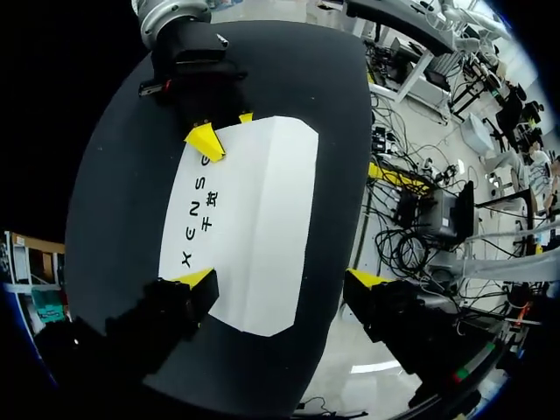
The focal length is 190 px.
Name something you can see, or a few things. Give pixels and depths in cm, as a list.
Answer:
- white box [263, 220]: 13.6 cm

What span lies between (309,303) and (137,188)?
32.4 centimetres

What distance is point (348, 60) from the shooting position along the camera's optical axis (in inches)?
11.45

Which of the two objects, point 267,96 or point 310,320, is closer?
point 310,320

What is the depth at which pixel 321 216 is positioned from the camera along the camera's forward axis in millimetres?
232

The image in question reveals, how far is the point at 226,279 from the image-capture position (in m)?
0.138

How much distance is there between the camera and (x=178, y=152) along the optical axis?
25.4cm

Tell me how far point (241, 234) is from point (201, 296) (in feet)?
0.216

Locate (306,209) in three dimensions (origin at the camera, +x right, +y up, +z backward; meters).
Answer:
(0.020, -0.003, -0.143)

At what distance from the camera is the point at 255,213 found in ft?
0.456

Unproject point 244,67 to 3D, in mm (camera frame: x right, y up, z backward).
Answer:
(-73, 273, -286)

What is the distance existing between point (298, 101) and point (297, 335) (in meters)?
0.348

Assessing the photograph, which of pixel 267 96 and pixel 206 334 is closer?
pixel 206 334

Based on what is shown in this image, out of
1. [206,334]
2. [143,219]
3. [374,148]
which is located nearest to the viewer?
[206,334]

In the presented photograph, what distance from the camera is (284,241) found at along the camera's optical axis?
0.136m

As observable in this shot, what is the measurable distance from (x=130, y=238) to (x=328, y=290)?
319mm

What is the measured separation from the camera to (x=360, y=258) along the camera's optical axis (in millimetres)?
863

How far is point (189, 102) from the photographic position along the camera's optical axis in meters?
0.153
